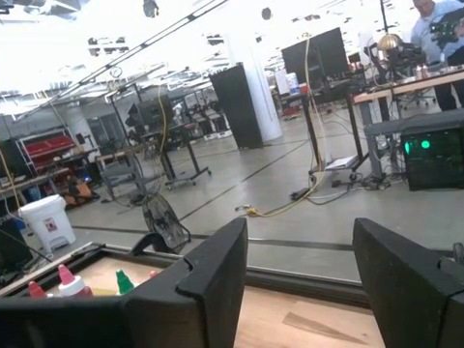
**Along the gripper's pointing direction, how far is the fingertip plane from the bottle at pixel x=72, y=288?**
22.7 centimeters

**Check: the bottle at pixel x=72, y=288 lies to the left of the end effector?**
yep

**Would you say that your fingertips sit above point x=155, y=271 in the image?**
yep

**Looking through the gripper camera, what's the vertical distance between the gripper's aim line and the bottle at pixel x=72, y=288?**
22.0 centimeters down

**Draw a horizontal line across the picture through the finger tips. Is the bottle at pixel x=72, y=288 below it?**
yep

